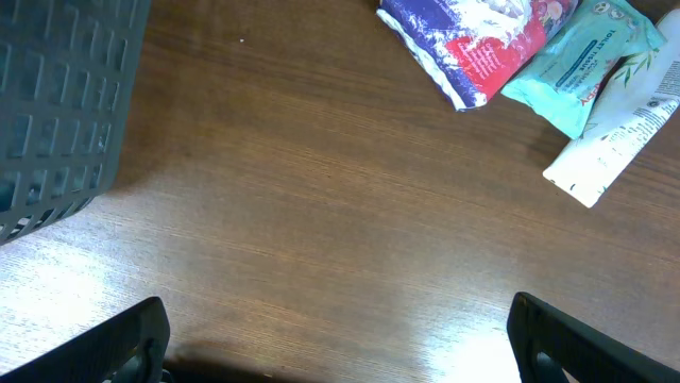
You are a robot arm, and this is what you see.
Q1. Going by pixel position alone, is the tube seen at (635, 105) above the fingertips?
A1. Yes.

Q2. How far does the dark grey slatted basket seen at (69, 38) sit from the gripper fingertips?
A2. Looks like 26 centimeters.

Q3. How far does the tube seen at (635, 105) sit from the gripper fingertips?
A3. Looks like 37 centimeters.

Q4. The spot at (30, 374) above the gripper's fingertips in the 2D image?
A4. No.

